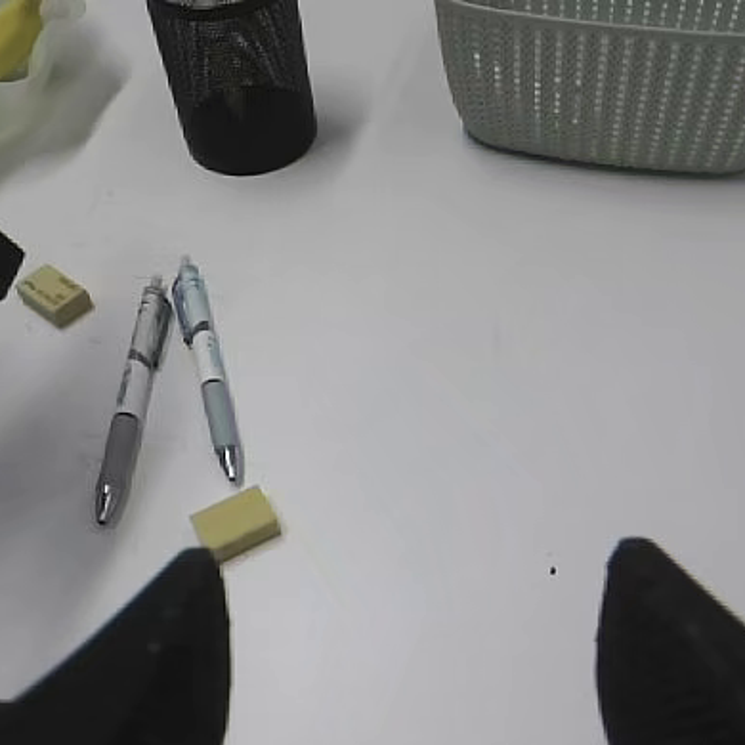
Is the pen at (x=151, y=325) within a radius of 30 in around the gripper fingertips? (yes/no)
Yes.
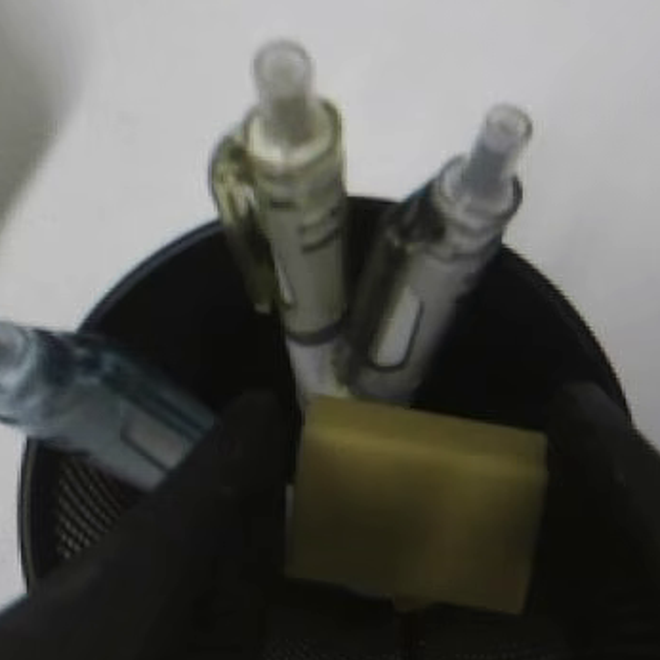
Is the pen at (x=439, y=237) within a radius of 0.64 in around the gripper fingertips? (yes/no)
No.
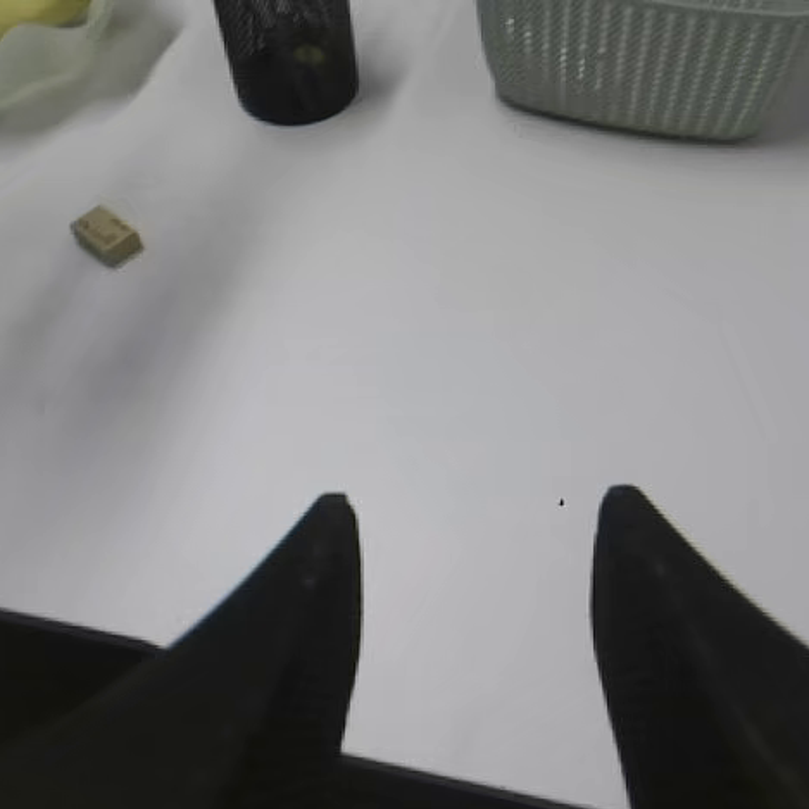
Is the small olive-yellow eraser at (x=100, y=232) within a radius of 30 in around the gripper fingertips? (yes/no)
Yes.
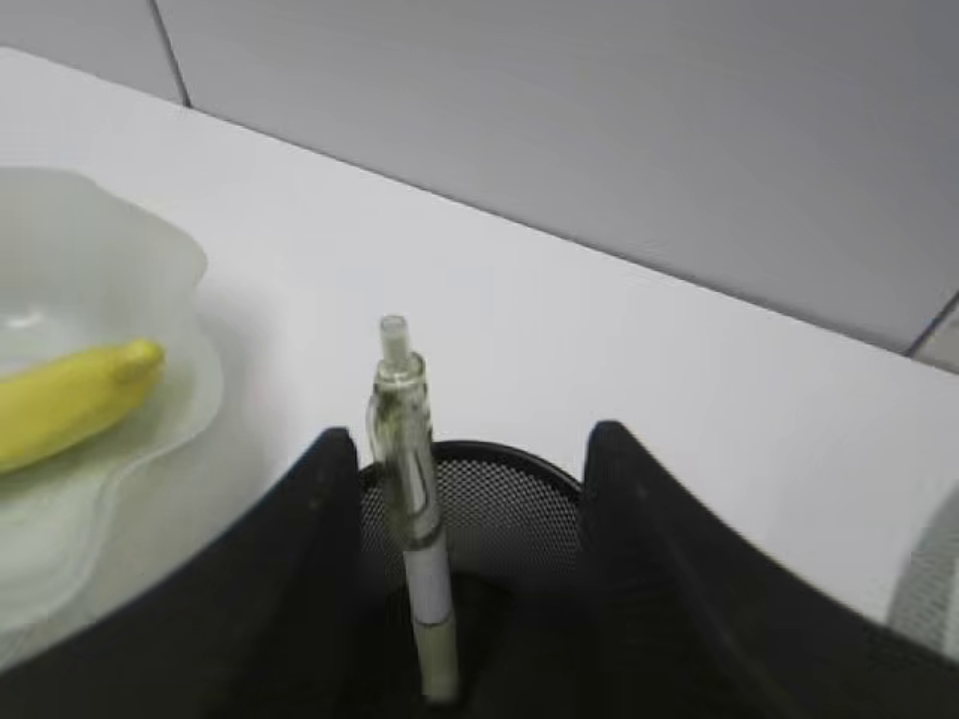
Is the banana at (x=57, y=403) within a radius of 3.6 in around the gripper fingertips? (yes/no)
No.
